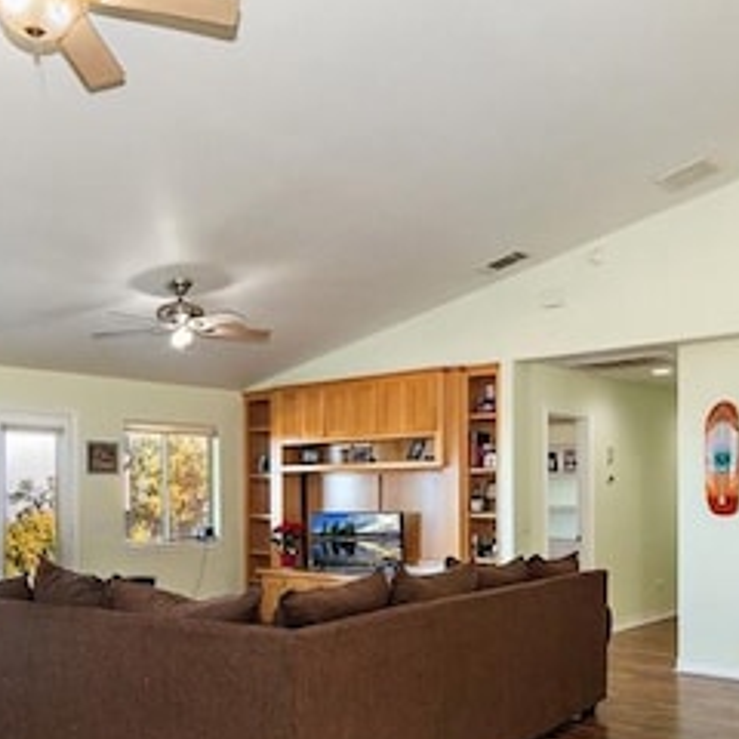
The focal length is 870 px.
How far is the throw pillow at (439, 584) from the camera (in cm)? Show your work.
Endpoints: (391, 588), (478, 578)
Real span ≈ 37.3 cm
Span in pixels = sqrt((478 - 391)^2 + (588 - 578)^2) = 88 px
Distance from the camera = focal length * real span / span in pixels = 870 * 37.3 / 88 = 368.8 cm
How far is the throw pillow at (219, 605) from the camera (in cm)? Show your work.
Endpoints: (177, 614), (260, 602)
Real span ≈ 30.6 cm
Span in pixels = sqrt((260 - 177)^2 + (614 - 602)^2) = 84 px
Distance from the camera = focal length * real span / span in pixels = 870 * 30.6 / 84 = 316.9 cm
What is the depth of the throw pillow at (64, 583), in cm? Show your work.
Endpoints: (31, 579), (108, 589)
Real span ≈ 31.6 cm
Span in pixels = sqrt((108 - 31)^2 + (589 - 579)^2) = 78 px
Distance from the camera = focal length * real span / span in pixels = 870 * 31.6 / 78 = 352.5 cm
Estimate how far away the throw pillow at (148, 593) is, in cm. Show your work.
Endpoints: (109, 592), (188, 601)
Real span ≈ 30.8 cm
Span in pixels = sqrt((188 - 109)^2 + (601 - 592)^2) = 80 px
Distance from the camera = focal length * real span / span in pixels = 870 * 30.8 / 80 = 334.9 cm
